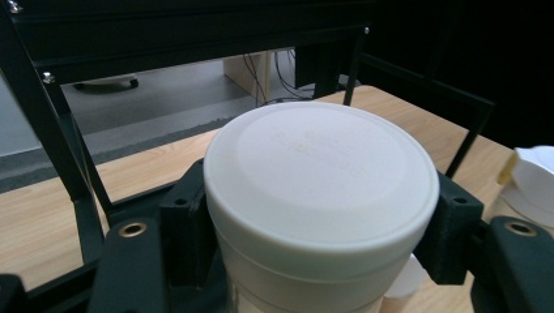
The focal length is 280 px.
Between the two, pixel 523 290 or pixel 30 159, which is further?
pixel 30 159

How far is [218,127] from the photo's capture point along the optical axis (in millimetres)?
1756

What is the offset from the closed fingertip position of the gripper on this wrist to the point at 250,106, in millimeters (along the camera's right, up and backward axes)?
(-200, 369, -1897)

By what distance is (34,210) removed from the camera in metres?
0.325

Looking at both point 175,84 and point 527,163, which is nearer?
point 527,163

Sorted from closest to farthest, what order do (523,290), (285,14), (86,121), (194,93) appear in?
1. (523,290)
2. (285,14)
3. (86,121)
4. (194,93)

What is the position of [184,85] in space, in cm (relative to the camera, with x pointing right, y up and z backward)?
(-72.6, 56.7, -223.0)

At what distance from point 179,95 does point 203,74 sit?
452mm

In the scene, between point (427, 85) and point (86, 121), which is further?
point (86, 121)

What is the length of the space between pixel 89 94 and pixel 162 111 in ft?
1.995

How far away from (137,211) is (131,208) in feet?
0.036

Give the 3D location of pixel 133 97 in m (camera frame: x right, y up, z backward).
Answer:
(-1.019, 0.429, -2.012)

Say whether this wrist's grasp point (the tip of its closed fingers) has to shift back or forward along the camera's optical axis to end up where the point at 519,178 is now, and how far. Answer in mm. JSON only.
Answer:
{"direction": "forward", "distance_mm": 120}

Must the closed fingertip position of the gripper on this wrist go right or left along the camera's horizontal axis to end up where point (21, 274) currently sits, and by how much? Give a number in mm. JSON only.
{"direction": "left", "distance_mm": 249}

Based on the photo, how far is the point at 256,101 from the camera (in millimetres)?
2045

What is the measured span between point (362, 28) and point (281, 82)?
68.77 inches

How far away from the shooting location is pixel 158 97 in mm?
2036

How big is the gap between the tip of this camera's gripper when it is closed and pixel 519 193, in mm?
234

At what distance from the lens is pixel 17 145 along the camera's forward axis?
1308 mm

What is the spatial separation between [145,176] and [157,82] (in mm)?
2113

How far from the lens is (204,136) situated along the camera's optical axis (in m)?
0.457

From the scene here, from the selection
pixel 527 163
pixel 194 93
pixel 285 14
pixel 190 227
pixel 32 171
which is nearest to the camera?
pixel 190 227

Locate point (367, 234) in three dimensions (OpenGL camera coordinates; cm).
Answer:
(1.5, -1.3, -4.8)

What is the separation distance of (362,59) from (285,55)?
1772 mm

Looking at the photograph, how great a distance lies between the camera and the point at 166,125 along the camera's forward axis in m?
1.732

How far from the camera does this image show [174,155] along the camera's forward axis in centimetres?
41.4

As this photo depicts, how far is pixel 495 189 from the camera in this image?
15.28 inches
